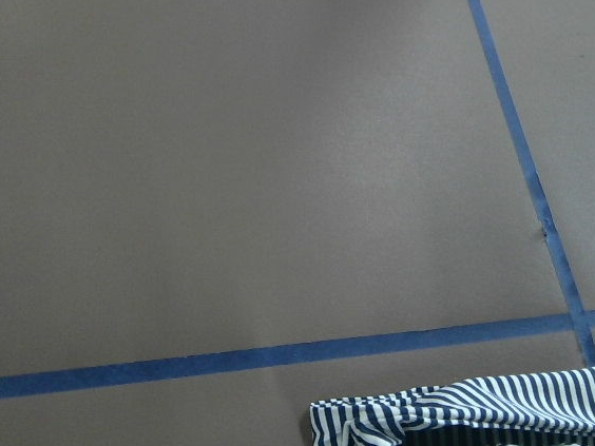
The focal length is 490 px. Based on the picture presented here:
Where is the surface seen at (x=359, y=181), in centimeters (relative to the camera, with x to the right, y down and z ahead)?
(3.7, -2.5, 29.7)

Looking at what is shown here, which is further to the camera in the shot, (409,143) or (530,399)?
(409,143)

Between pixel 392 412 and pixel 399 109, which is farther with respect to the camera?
pixel 399 109

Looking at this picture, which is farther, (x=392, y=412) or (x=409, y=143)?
(x=409, y=143)

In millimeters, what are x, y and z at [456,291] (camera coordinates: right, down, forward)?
(91, 39, 281)

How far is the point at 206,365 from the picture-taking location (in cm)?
24.8

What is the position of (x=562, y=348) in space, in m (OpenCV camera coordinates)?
(0.150, 0.071, 0.277)

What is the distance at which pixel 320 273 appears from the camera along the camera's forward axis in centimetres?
27.3

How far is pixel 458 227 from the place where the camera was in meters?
0.295

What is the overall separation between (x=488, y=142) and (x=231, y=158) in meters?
0.167

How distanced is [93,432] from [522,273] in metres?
0.246

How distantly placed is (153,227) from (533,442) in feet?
0.744

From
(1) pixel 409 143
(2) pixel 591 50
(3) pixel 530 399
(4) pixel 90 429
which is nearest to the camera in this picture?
(4) pixel 90 429

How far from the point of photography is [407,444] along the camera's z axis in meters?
0.241

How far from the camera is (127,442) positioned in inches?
9.13

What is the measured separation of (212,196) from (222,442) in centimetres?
12.9

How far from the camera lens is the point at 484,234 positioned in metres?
0.296

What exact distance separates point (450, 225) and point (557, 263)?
0.224 ft

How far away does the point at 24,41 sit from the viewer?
0.301 m

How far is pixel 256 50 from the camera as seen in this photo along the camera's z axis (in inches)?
12.65

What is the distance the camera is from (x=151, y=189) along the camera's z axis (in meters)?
0.278

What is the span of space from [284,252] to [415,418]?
108 millimetres

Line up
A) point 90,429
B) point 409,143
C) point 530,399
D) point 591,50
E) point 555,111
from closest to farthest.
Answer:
1. point 90,429
2. point 530,399
3. point 409,143
4. point 555,111
5. point 591,50
